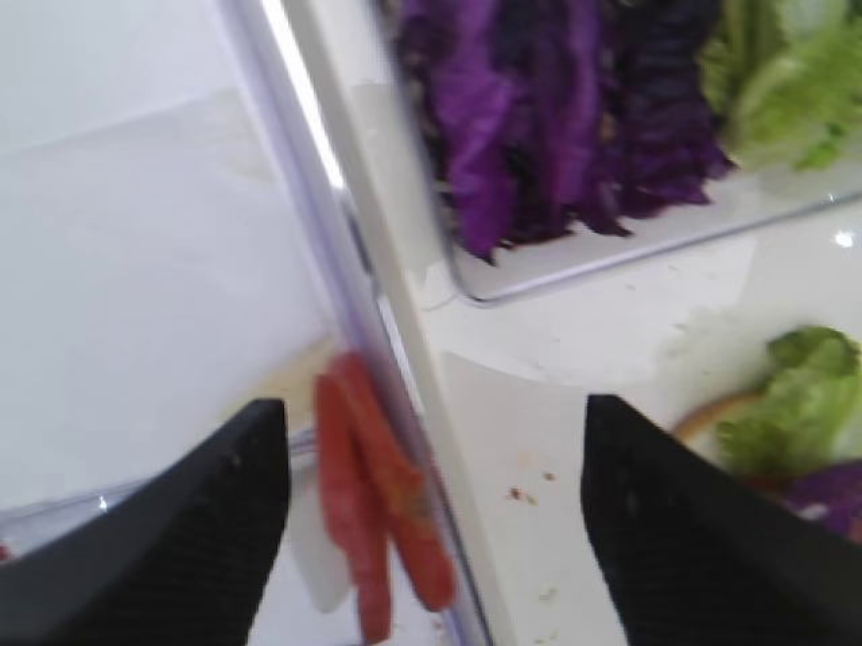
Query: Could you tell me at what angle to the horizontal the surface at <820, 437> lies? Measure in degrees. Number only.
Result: 48
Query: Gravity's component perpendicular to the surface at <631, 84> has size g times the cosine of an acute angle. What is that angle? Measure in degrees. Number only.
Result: 13
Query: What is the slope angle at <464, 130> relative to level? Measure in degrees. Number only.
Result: 12
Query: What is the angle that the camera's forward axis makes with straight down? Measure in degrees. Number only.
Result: 18
